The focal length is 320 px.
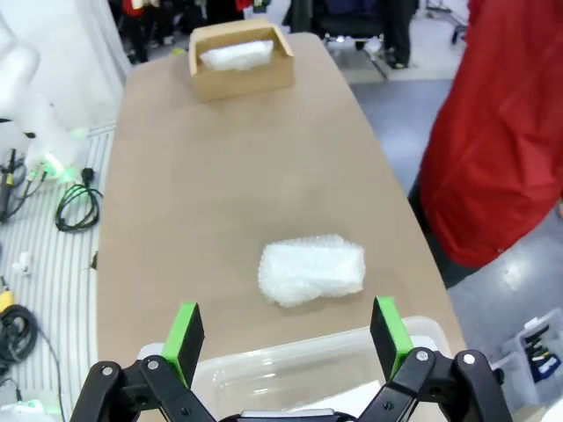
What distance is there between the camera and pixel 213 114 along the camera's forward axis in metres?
0.715

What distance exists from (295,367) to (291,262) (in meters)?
0.159

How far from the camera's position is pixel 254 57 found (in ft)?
2.386

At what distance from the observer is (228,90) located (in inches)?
28.66

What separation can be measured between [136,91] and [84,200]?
33.4 centimetres

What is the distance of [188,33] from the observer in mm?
2618

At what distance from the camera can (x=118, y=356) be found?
442mm

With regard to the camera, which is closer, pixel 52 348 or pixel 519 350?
pixel 52 348

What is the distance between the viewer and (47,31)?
1230 millimetres

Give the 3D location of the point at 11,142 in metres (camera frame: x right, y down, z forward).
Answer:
(-1.608, -0.439, 1.378)

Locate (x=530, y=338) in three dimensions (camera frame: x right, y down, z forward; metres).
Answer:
(1.089, 0.533, 1.028)

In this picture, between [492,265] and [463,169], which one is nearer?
[463,169]

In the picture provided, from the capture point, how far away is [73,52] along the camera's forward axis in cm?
141.5

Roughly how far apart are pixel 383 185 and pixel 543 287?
151.6cm

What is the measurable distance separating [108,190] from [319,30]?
2003 millimetres

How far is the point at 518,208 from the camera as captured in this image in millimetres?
495

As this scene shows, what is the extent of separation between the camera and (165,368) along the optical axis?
0.093 meters

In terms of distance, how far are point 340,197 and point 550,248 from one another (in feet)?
5.749

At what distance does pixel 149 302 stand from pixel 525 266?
181.3 centimetres

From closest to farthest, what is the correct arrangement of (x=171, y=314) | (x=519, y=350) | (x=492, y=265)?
1. (x=171, y=314)
2. (x=519, y=350)
3. (x=492, y=265)

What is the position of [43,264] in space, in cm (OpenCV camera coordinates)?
(-63.0, 12.6, 67.4)

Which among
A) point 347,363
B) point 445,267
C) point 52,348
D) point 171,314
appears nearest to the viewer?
point 347,363

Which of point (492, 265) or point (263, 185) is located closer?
point (263, 185)
